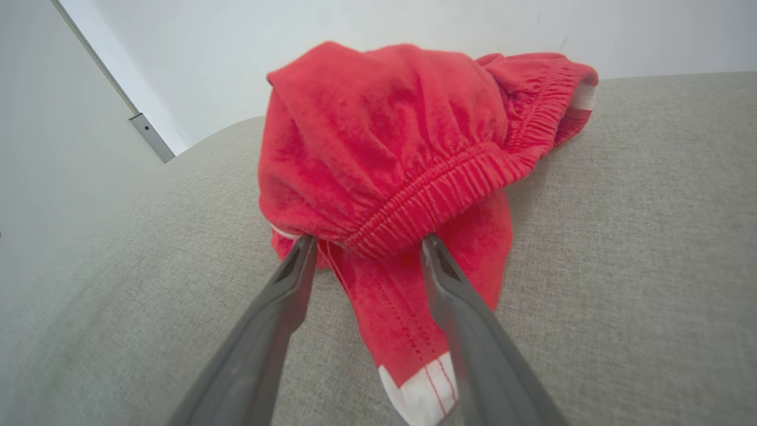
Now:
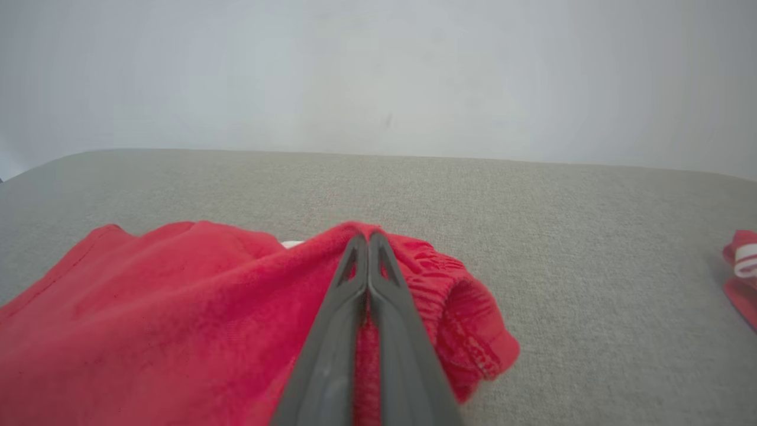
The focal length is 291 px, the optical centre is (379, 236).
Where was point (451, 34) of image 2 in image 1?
out of view
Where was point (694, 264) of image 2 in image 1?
out of view
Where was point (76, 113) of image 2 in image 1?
[242, 88]
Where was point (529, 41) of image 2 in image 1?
out of view
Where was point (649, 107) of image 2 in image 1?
out of view
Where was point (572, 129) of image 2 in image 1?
out of view
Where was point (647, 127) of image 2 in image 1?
out of view
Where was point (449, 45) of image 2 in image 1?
out of view
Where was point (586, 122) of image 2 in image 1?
out of view
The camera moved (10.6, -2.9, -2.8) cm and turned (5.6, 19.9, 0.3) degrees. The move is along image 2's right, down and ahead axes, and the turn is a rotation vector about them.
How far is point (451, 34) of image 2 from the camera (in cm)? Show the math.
In image 1: out of view, so can't triangulate
Depth: about 42.2 cm
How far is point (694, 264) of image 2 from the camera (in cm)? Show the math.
In image 1: out of view, so can't triangulate
Depth: about 18.8 cm
